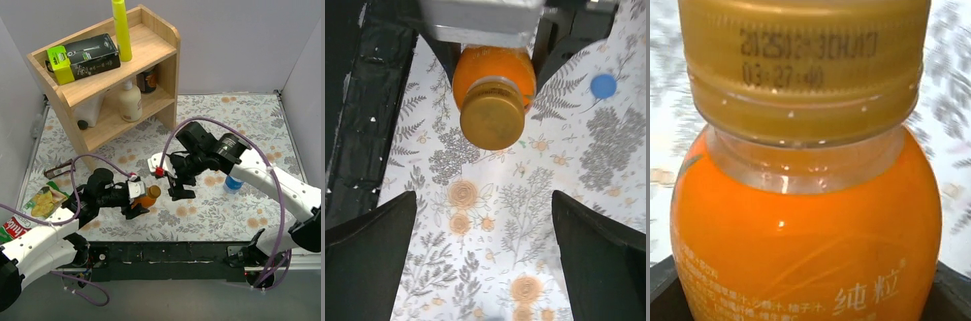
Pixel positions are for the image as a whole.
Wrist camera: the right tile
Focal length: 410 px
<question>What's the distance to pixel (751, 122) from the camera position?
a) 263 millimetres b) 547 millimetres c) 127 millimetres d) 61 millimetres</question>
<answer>d) 61 millimetres</answer>
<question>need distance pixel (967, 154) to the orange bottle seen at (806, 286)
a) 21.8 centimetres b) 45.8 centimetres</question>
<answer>a) 21.8 centimetres</answer>
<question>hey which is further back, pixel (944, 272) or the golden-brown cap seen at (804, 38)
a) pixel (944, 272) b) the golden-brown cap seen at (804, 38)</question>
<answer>a) pixel (944, 272)</answer>
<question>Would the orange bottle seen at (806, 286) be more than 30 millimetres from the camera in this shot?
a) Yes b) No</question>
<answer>a) Yes</answer>
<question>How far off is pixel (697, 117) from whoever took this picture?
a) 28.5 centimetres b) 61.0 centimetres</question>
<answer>a) 28.5 centimetres</answer>
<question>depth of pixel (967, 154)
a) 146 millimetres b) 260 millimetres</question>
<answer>b) 260 millimetres</answer>
